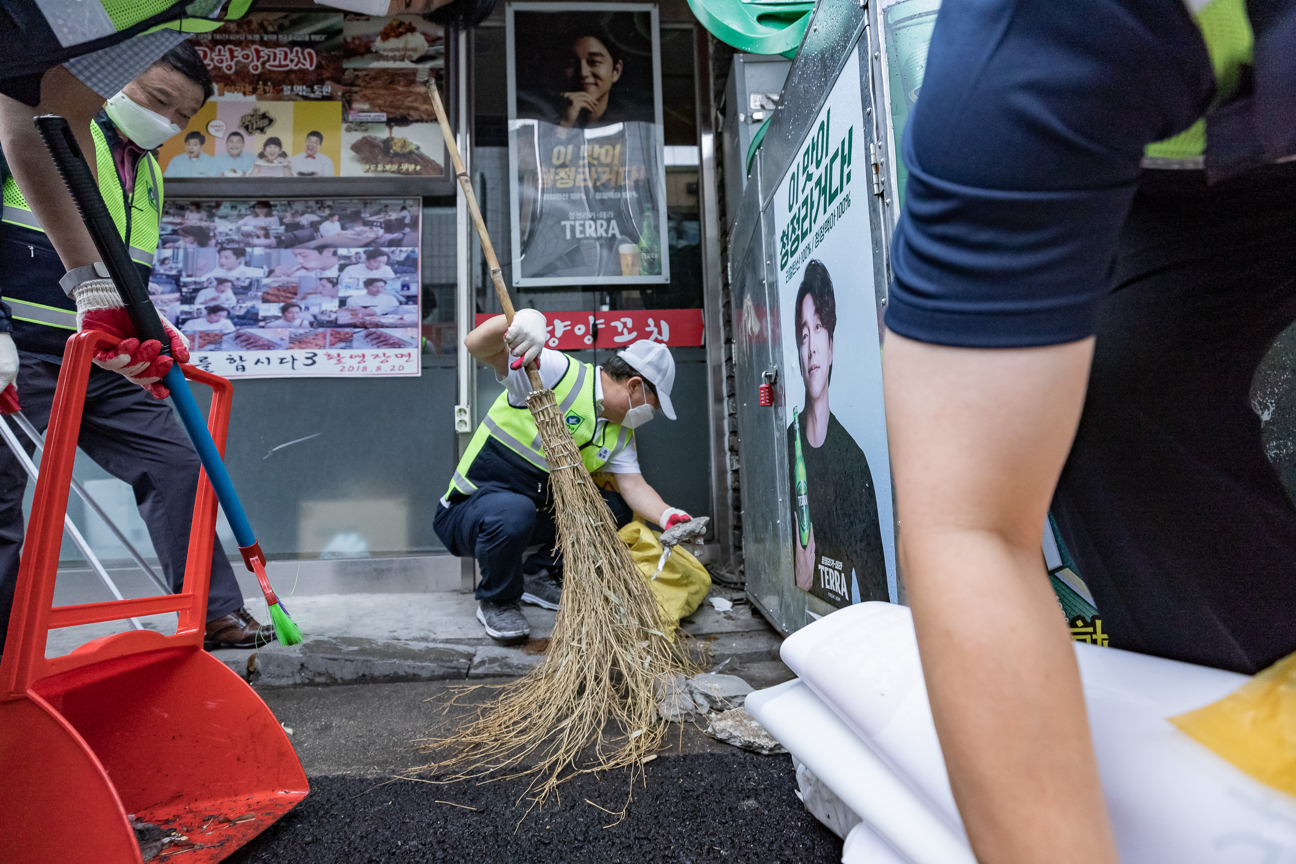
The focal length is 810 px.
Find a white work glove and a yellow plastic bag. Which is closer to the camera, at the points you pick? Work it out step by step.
White work glove: pixel (130, 345), depth ≈ 119.5 cm
Yellow plastic bag: pixel (672, 578), depth ≈ 217.4 cm
Compare the depths: 119.5 < 217.4
Closer to the camera: white work glove
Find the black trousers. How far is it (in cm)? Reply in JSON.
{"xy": [507, 538], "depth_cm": 209.5}
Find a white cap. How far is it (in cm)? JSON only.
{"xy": [653, 368], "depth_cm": 233.3}
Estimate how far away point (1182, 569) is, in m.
0.792
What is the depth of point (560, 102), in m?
2.775
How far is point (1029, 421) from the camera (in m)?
0.644
